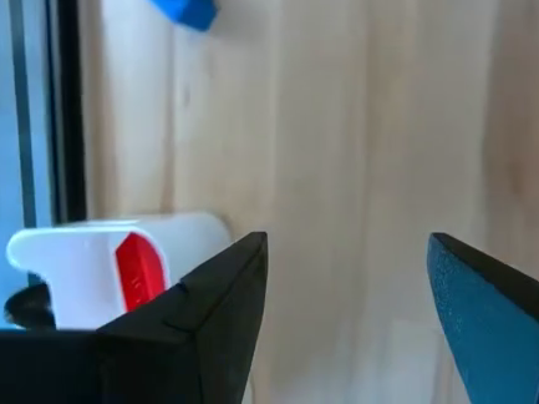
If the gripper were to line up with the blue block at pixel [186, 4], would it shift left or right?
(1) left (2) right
(1)

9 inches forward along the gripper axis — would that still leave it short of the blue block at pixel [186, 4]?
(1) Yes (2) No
(2)

